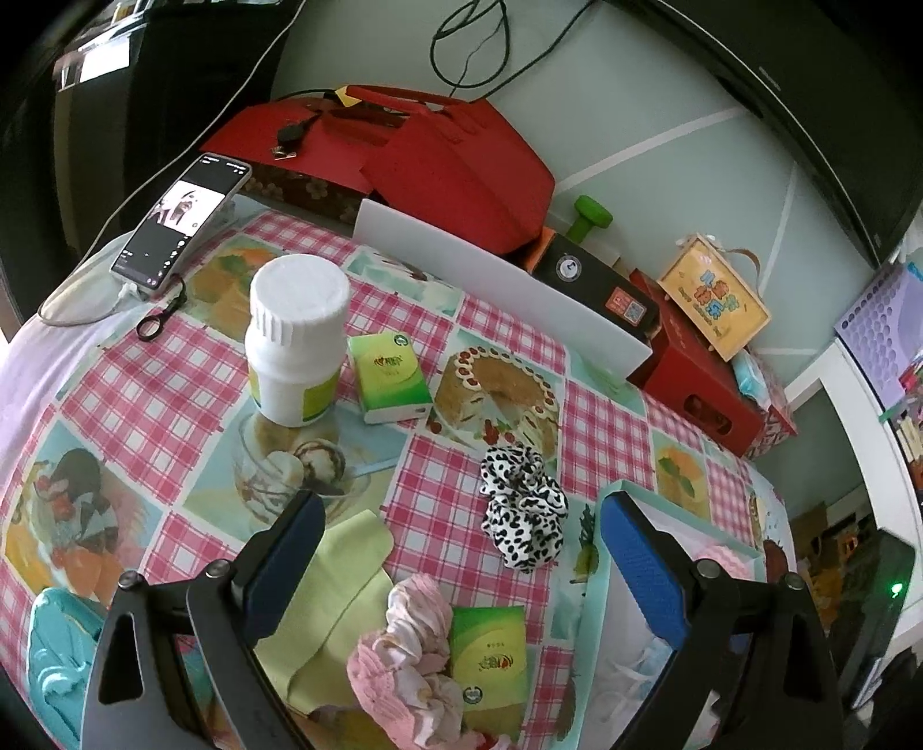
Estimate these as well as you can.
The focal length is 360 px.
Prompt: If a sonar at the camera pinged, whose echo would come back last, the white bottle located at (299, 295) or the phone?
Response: the phone

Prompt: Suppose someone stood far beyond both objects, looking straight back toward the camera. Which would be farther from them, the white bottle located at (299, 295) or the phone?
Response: the white bottle

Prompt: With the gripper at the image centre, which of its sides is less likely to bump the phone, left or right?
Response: right

